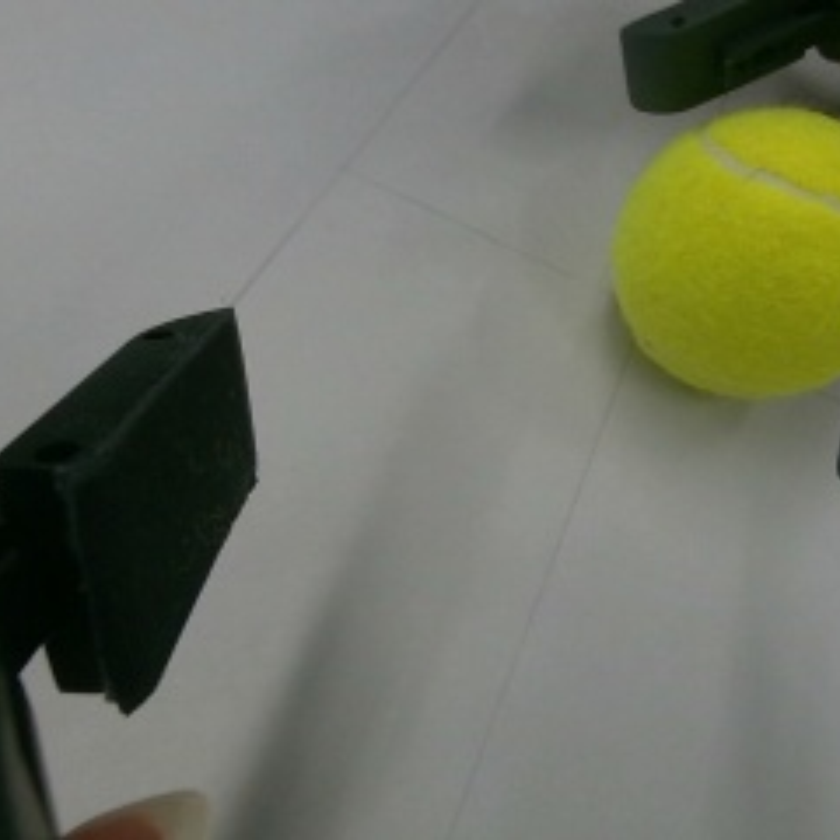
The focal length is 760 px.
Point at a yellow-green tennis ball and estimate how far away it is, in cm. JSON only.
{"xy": [764, 236], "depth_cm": 15.0}
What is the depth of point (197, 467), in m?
0.082
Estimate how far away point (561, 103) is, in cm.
25.1
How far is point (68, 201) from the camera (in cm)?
18.4
